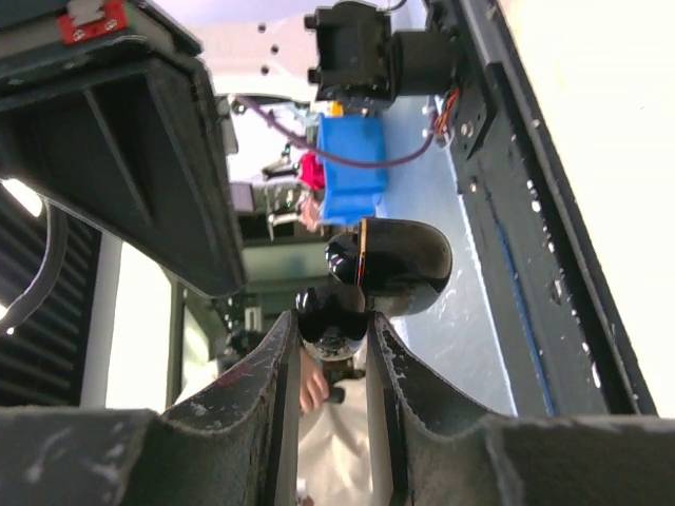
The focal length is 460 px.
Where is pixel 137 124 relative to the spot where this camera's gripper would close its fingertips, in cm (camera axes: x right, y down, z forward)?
(-6.6, -6.4, 0.3)

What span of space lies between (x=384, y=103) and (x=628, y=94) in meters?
0.246

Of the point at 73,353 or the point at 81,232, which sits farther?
the point at 81,232

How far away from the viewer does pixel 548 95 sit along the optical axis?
30.8 cm

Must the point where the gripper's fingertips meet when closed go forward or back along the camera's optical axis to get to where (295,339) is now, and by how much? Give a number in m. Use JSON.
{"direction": "back", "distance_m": 0.036}

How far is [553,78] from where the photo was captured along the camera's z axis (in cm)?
30.1

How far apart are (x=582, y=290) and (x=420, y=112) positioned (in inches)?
15.13

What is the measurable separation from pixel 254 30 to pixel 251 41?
0.036 feet

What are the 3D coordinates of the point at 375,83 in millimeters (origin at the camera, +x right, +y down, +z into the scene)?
(36, -155, 418)

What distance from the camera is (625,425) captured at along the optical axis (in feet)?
0.108

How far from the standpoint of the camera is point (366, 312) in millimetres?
129

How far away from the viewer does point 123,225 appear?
16.1 centimetres

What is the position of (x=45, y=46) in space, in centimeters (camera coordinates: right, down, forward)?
(-8.4, -5.9, 13.2)

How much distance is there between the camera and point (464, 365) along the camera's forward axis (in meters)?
0.500

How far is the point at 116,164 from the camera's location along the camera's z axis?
0.510 ft

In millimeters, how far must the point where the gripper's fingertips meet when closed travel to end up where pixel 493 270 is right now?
295

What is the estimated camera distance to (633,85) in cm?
23.1

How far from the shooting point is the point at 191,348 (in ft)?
17.680

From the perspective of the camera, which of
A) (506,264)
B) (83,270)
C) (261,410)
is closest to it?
(261,410)

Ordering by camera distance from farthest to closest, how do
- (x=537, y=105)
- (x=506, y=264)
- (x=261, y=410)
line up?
(x=506, y=264), (x=537, y=105), (x=261, y=410)

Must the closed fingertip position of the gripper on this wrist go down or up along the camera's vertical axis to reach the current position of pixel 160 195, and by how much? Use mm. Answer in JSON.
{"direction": "up", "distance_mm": 41}

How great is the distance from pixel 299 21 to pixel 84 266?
4.219m

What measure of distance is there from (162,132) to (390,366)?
0.357ft

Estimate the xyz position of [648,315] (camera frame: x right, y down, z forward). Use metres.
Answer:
(0.163, 0.033, 0.232)

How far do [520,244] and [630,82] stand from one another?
0.151 metres

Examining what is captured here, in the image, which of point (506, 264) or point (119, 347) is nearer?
point (506, 264)

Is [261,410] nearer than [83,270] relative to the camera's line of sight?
Yes
